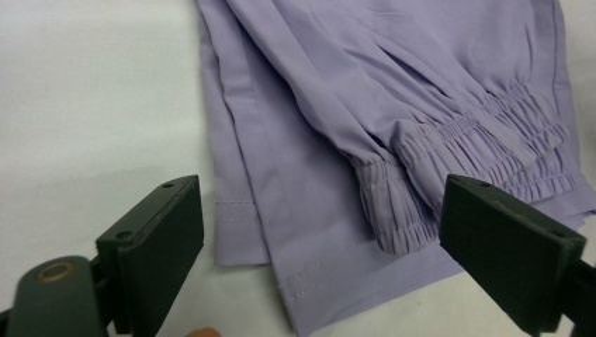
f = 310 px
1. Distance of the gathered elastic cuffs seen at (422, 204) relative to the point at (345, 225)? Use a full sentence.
In the real scene, the point at (345, 225) and the gathered elastic cuffs seen at (422, 204) are separated by 1.3 inches, point to point.
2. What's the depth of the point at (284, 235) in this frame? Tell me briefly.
The depth at the point at (284, 235) is 4.5 inches.
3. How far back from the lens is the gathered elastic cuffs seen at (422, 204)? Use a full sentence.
The camera sees the gathered elastic cuffs seen at (422, 204) at a depth of 4.8 inches.
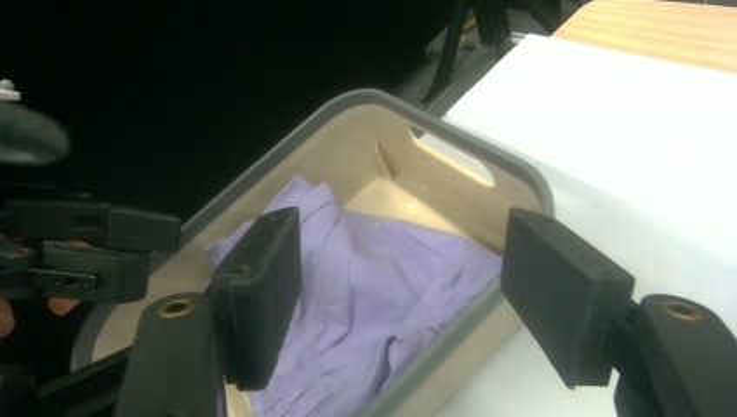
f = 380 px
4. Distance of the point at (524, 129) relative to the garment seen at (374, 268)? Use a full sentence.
In the real scene, the garment seen at (374, 268) and the point at (524, 129) are separated by 6.9 inches, point to point.
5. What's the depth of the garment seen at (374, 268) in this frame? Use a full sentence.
The depth at the garment seen at (374, 268) is 9.3 inches.
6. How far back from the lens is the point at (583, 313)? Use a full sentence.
The camera sees the point at (583, 313) at a depth of 2.7 inches.
